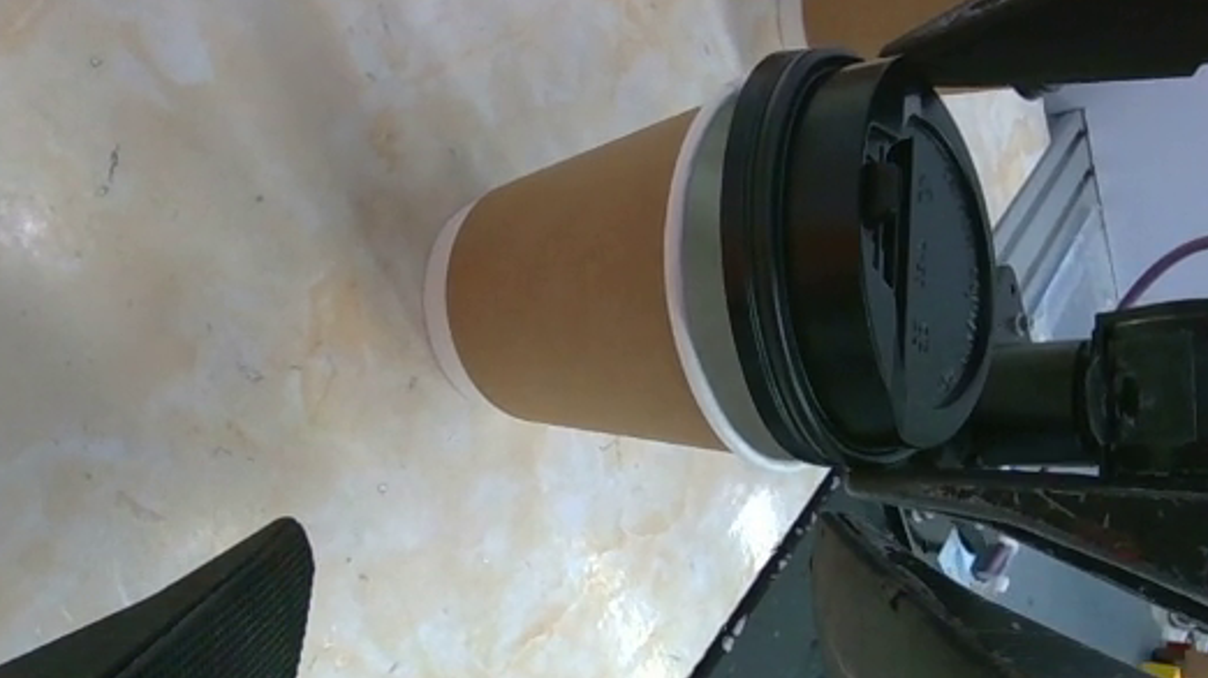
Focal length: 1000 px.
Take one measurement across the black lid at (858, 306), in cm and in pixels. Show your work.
True size ≈ 7.7 cm
Endpoints: (858, 61), (858, 466)
Size in pixels = 466 − 61 = 405 px
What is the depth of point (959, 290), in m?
0.213
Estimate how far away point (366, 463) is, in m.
0.251
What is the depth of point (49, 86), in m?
0.196
